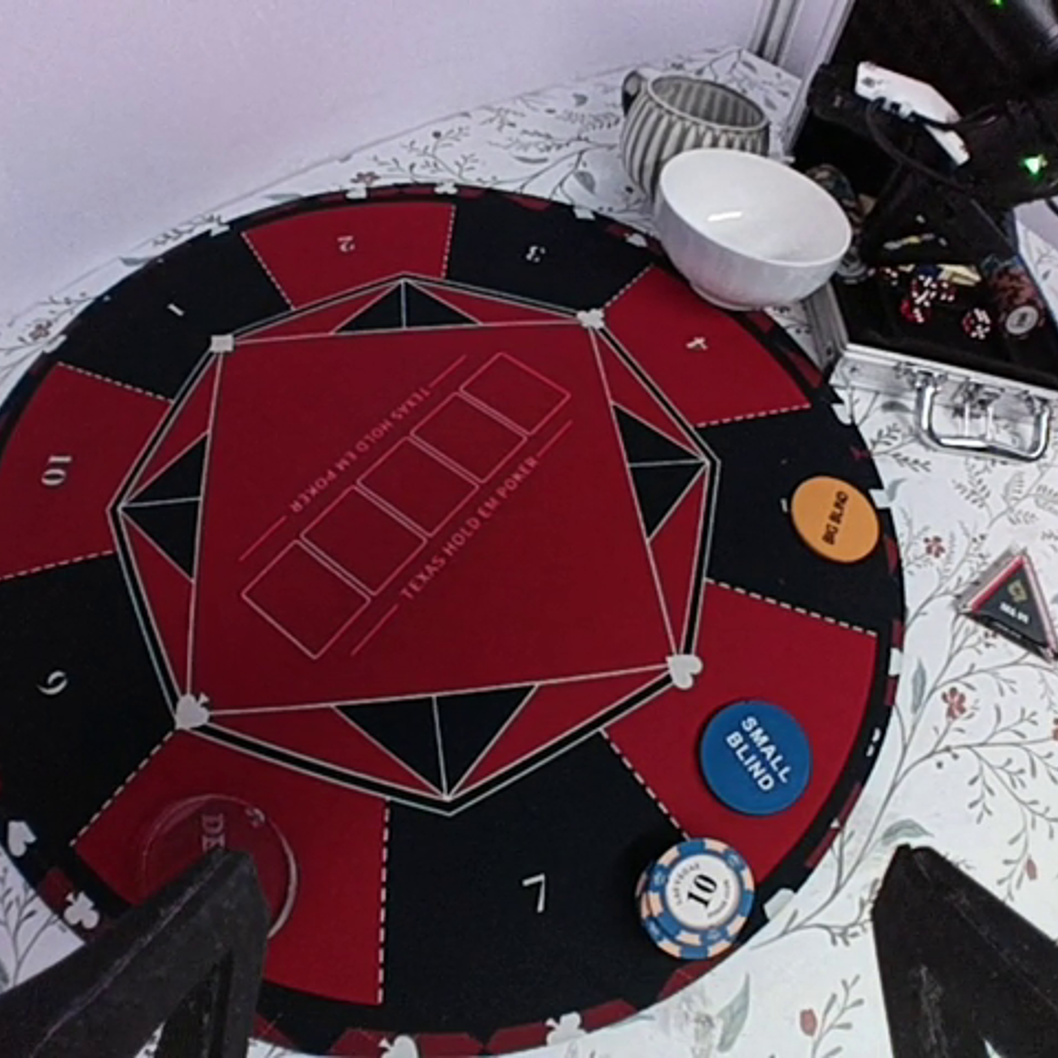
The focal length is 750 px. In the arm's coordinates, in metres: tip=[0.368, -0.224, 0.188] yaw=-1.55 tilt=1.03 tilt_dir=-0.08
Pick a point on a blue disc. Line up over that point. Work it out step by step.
Blue disc: pixel (754, 750)
Spot straight below the gripper: (494, 932)
Gap right in the picture ≈ 0.105 m
Gap up in the picture ≈ 0.072 m
Picture right, in the arm's axes = (cos(yaw), sin(yaw)) = (cos(-1.55), sin(-1.55)) = (0.021, -1.000)
Picture up, in the arm's axes = (-sin(yaw), cos(yaw)) = (1.000, 0.021)
Move = gap right × picture right + gap up × picture up = 0.105 × (0.021, -1.000) + 0.072 × (1.000, 0.021) = (0.074, -0.103) m
Target = tip + move = (0.368, -0.224) + (0.074, -0.103) = (0.442, -0.327) m
Length of the move = √(0.074² + (-0.103)²) = 0.127 m
Lined up before moving (within 0.02 m)? 0.127 ≥ 0.02, so no
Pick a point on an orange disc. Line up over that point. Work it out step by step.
Orange disc: pixel (832, 516)
Spot straight below the gripper: (494, 932)
Gap right in the picture ≈ 0.161 m
Gap up in the picture ≈ 0.191 m
Picture right, in the arm's axes = (cos(yaw), sin(yaw)) = (cos(-1.55), sin(-1.55)) = (0.021, -1.000)
Picture up, in the arm's axes = (-sin(yaw), cos(yaw)) = (1.000, 0.021)
Move = gap right × picture right + gap up × picture up = 0.161 × (0.021, -1.000) + 0.191 × (1.000, 0.021) = (0.194, -0.157) m
Target = tip + move = (0.368, -0.224) + (0.194, -0.157) = (0.562, -0.381) m
Length of the move = √(0.194² + (-0.157)²) = 0.250 m
Lined up before moving (within 0.02 m)? 0.250 ≥ 0.02, so no
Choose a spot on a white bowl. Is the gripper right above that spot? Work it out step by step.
White bowl: pixel (754, 230)
Spot straight below the gripper: (494, 932)
Gap right in the picture ≈ 0.139 m
Gap up in the picture ≈ 0.376 m
Picture right, in the arm's axes = (cos(yaw), sin(yaw)) = (cos(-1.55), sin(-1.55)) = (0.021, -1.000)
Picture up, in the arm's axes = (-sin(yaw), cos(yaw)) = (1.000, 0.021)
Move = gap right × picture right + gap up × picture up = 0.139 × (0.021, -1.000) + 0.376 × (1.000, 0.021) = (0.379, -0.131) m
Target = tip + move = (0.368, -0.224) + (0.379, -0.131) = (0.747, -0.355) m
Length of the move = √(0.379² + (-0.131)²) = 0.401 m
Lined up (within 0.02 m)? 0.401 ≥ 0.02, so no
